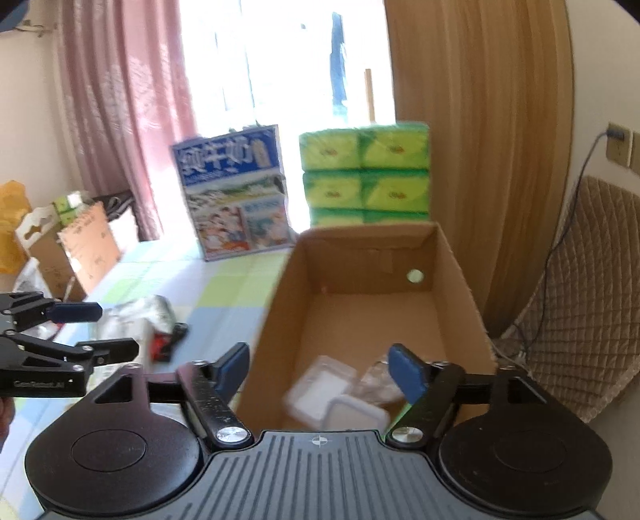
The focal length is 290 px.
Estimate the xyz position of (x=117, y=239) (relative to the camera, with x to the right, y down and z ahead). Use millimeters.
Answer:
(-1103, -204, 1371)

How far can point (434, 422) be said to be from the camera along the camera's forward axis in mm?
61

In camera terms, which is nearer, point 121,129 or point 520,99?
point 520,99

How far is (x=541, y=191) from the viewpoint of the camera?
0.605 meters

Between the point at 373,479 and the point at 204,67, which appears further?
the point at 204,67

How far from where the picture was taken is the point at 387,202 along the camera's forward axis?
0.563m

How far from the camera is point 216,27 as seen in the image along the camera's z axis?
3.806ft

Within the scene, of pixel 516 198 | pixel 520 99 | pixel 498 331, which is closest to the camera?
pixel 520 99

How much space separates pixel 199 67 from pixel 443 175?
4.581 feet

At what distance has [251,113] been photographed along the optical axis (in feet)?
4.812

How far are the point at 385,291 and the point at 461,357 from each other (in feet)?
0.688

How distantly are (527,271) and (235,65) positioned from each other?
167.7 centimetres

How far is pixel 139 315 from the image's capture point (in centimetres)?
45.3

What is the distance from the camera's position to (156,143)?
138.5 cm

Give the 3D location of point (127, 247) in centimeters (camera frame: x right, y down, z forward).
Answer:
(-109.5, -16.4, 146.5)

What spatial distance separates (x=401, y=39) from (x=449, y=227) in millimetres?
465

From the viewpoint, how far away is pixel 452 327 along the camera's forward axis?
344 mm

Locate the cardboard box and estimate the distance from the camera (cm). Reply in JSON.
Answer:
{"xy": [360, 320], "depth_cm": 45.9}
